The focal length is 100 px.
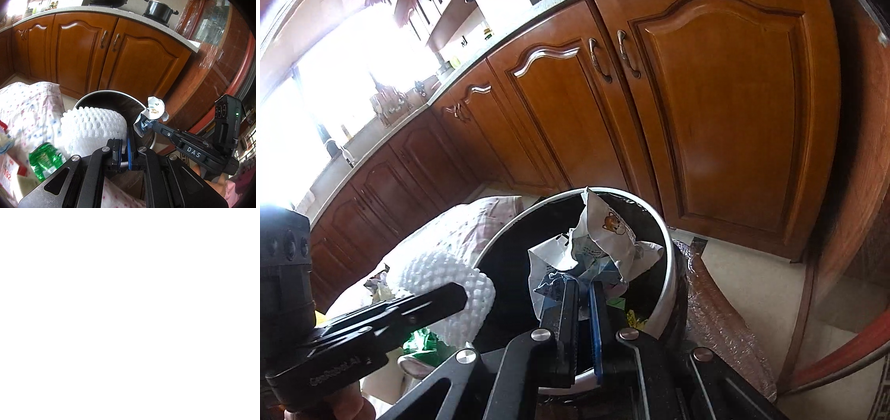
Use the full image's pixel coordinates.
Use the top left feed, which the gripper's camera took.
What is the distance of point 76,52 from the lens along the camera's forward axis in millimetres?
502

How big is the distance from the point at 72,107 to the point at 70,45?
0.486 metres

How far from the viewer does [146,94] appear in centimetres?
64.3

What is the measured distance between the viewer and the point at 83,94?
0.723 meters

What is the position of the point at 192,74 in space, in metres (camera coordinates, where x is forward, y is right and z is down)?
(0.469, 0.418, -0.189)

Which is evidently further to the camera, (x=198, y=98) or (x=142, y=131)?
(x=198, y=98)

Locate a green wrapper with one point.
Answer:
(44, 161)

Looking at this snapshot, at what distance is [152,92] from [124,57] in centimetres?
29.2

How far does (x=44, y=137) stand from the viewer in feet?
0.462

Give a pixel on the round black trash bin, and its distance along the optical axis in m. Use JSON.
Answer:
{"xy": [108, 93], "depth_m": 0.269}

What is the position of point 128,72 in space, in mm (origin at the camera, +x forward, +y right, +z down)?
(561, 29, -196)

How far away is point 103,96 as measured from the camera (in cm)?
26.7

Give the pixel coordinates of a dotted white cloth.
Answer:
[31,109]

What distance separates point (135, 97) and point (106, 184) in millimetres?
589

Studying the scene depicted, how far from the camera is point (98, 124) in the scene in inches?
4.09

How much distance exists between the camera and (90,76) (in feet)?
1.995

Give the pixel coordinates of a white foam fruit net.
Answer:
(94,126)

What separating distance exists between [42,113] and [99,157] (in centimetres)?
19.9

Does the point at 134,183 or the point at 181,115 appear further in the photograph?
the point at 181,115

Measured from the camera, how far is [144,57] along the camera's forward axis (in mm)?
486

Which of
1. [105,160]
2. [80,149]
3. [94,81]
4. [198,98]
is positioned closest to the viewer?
[105,160]
